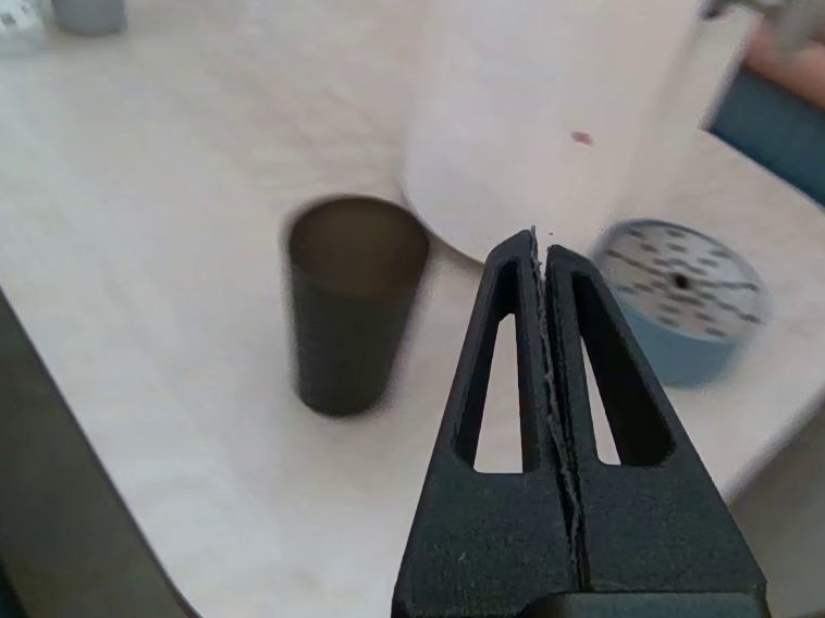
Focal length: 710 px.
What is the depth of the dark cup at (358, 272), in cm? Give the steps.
Actual span ≈ 12.4 cm
Edges: (358, 197), (358, 411)
Apparent span = 411 - 197 = 214 px
Distance = focal length × actual span / apparent span = 710 × 12.4 / 214 = 41.1 cm
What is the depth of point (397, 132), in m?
0.663
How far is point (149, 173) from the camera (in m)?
0.555
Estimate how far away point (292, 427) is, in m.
0.414
